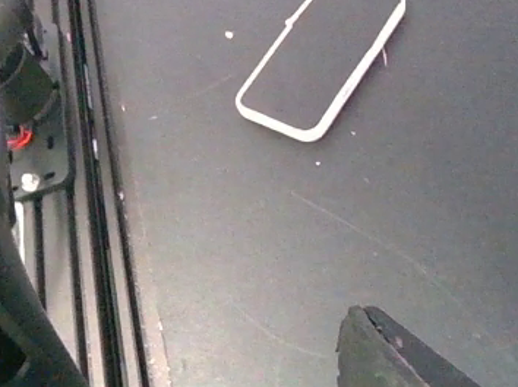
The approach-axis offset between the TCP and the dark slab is 9.3 inches.
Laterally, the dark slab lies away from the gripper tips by 7.0 inches right.
